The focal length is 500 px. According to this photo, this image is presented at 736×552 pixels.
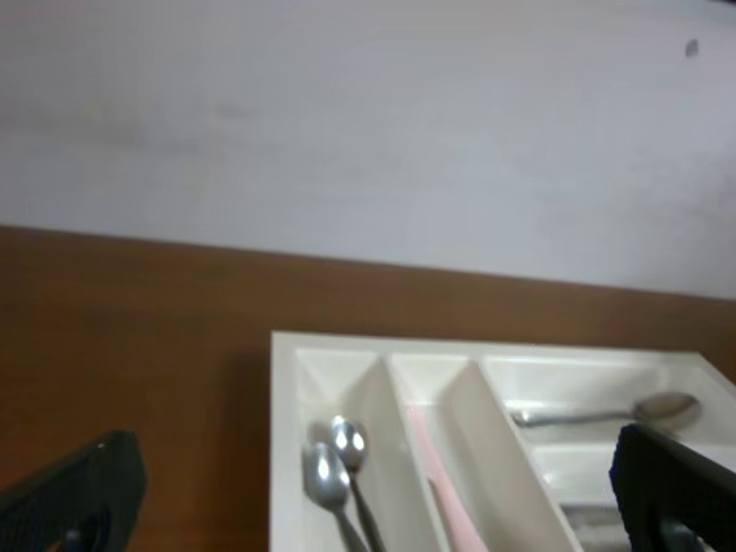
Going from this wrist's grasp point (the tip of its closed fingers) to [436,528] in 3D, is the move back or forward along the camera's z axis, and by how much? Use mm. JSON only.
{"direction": "forward", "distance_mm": 190}

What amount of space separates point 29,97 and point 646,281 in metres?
0.842

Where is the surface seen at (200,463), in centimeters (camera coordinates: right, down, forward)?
(-11.5, 12.9, 34.5)

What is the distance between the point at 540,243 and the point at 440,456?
407 millimetres

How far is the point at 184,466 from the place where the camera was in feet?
1.117

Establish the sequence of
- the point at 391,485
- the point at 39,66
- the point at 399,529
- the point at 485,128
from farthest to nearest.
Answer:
the point at 485,128, the point at 39,66, the point at 391,485, the point at 399,529

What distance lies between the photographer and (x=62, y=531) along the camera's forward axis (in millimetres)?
74

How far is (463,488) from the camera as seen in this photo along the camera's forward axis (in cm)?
36.5

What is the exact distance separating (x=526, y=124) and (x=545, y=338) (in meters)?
0.264

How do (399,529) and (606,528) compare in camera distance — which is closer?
(399,529)

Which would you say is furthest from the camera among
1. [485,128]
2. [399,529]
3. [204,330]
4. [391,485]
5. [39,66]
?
[485,128]

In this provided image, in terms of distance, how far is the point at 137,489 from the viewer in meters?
0.096

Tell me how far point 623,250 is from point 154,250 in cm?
64.3

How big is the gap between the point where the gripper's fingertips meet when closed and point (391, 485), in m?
0.270

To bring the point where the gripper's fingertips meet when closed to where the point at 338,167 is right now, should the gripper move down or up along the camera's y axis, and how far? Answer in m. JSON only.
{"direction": "up", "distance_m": 0.165}

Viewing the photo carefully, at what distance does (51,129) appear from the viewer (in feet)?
1.774

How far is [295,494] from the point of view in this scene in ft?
0.937

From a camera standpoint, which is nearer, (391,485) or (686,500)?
(686,500)

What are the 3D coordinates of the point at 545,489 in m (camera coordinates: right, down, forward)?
(0.115, 0.138, 0.317)

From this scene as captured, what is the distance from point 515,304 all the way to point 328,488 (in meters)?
0.393

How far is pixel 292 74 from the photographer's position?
55.0 cm

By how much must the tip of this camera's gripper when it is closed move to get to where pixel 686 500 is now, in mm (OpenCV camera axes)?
(46, 0, -23)

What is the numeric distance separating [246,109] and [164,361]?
0.293 m

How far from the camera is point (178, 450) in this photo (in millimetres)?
352

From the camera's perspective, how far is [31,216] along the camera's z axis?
578 millimetres

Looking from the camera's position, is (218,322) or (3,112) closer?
(218,322)

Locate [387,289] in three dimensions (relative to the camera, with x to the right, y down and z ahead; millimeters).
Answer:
(24, 16, 613)
